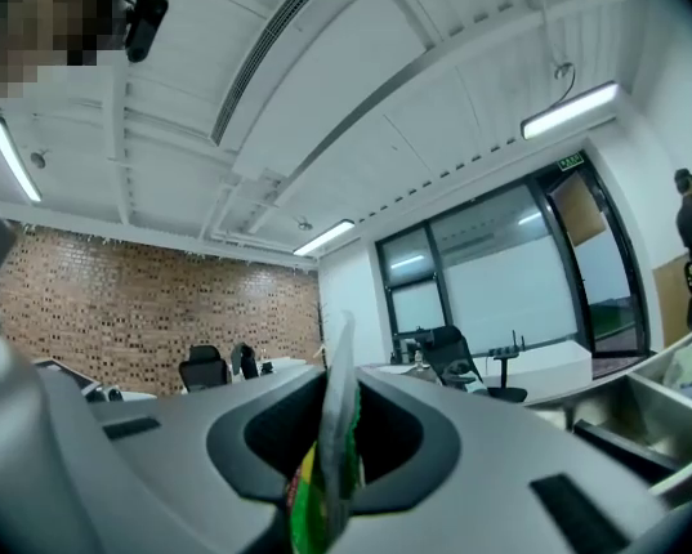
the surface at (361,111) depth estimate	1.3 metres
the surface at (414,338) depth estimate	2.9 metres
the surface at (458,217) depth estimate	2.7 metres
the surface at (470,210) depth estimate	2.6 metres
